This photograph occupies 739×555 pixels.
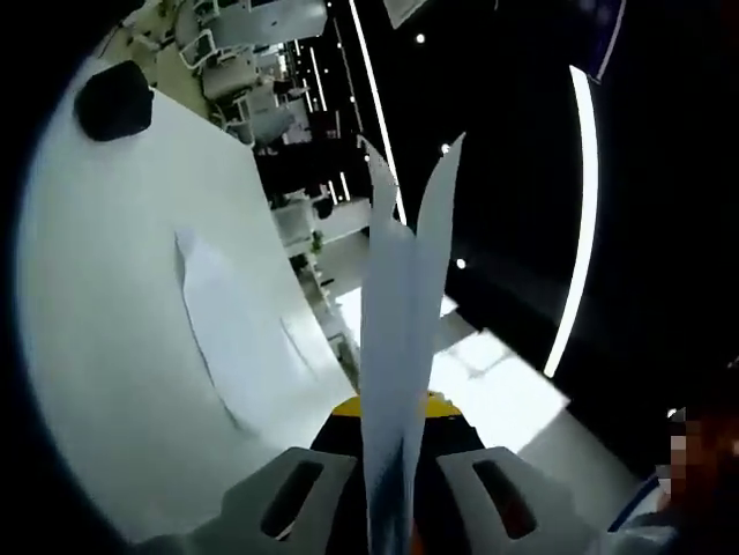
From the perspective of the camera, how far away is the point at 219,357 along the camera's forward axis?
178 mm

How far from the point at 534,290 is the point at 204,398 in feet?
10.227

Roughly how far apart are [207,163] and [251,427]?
1.206 ft

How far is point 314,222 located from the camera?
2479mm

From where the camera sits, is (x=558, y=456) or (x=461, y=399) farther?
(x=461, y=399)

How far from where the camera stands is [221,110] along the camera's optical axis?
77.10 inches

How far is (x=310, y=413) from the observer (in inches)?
14.59

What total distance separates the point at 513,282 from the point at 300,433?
3155mm

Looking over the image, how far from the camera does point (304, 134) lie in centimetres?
247.8

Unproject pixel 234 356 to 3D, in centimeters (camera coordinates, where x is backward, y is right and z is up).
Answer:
(-21.1, -16.8, -8.3)

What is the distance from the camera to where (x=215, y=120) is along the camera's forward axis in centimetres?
193.4

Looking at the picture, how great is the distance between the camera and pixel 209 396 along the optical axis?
0.440ft

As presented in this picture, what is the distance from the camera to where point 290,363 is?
410mm

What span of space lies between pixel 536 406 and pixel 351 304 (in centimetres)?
344.5

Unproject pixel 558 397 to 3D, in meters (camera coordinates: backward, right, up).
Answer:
(-2.068, 1.910, -1.358)

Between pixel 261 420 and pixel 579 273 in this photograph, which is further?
pixel 579 273

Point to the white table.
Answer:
(117, 347)

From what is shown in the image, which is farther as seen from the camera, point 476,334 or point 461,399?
point 476,334
